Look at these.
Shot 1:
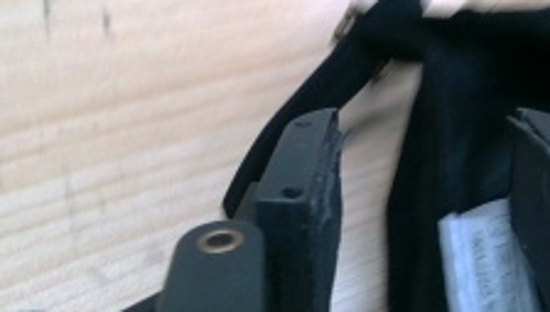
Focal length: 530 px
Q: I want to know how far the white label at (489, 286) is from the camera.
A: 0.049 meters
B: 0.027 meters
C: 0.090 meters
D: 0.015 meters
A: C
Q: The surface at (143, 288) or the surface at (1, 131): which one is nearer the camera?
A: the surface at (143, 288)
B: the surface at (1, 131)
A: A
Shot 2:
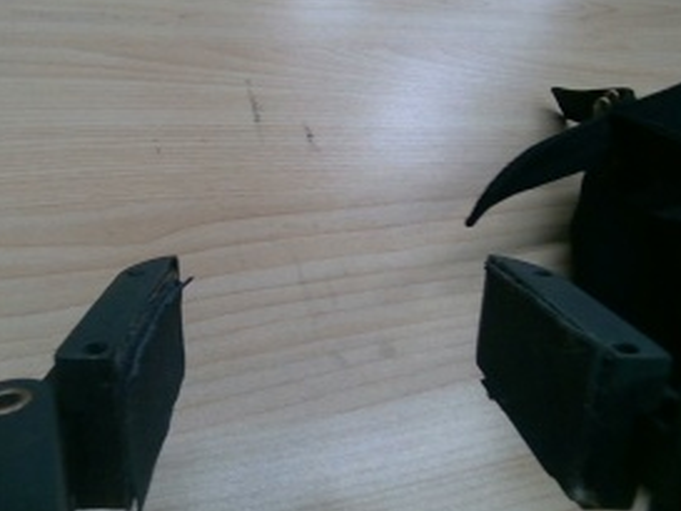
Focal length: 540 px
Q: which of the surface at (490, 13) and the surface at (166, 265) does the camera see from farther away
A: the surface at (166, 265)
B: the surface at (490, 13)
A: B
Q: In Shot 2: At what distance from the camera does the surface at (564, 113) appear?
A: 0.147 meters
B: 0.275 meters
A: B
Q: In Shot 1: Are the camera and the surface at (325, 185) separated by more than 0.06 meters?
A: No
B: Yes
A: B
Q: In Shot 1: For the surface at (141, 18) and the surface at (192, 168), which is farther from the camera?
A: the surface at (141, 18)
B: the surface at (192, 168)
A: A
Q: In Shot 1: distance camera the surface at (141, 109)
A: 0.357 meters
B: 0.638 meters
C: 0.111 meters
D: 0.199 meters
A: D
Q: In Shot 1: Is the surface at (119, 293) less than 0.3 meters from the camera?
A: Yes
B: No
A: A
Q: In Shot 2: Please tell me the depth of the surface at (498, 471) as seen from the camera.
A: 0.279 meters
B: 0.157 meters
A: B
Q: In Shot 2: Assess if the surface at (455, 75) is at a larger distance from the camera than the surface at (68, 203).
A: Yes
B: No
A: A
